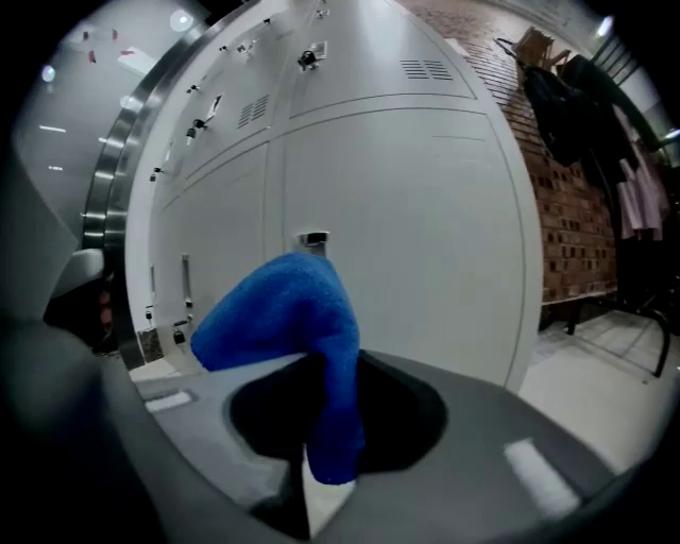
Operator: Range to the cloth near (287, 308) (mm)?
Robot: approx. 90 millimeters
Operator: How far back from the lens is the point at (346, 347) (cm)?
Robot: approx. 9.2 centimeters
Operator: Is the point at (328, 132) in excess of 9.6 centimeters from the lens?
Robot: yes
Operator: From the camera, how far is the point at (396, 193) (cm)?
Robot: approx. 14.3 centimeters
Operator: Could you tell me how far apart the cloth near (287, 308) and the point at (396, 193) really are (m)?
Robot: approx. 0.140 meters
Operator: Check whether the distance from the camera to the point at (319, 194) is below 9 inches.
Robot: yes
